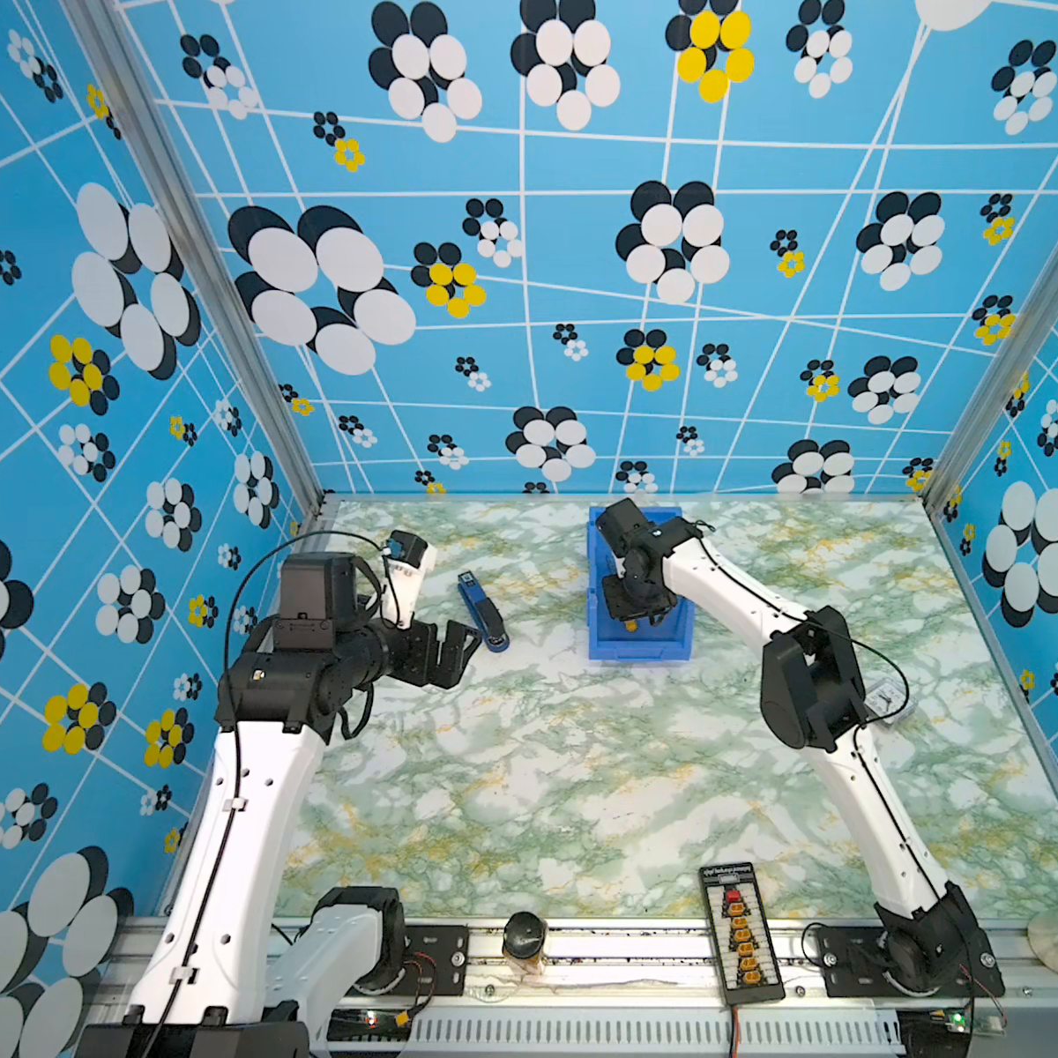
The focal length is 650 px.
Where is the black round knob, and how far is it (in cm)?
(525, 935), 68.0 cm
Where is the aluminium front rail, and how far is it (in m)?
(545, 991), 0.738 m
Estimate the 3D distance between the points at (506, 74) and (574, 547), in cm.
67.6
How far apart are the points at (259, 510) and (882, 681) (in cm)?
103.3
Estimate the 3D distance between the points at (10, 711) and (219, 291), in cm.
60.6
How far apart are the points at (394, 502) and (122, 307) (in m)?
0.529
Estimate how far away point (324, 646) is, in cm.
53.7
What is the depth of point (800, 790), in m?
0.879
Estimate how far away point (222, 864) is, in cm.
41.4
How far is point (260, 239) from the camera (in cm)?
89.1
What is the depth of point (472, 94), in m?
0.775
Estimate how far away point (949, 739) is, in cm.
91.9
